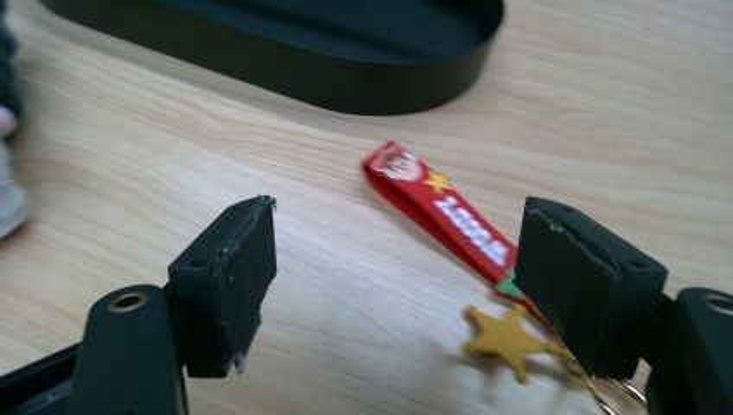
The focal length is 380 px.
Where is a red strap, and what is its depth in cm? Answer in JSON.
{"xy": [410, 185], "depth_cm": 14.6}
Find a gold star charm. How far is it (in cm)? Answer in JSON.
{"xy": [502, 341], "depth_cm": 11.9}
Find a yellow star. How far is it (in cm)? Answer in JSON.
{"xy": [436, 180], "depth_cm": 14.8}
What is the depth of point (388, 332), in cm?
12.4
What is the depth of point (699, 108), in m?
0.224
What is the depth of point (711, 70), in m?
0.253
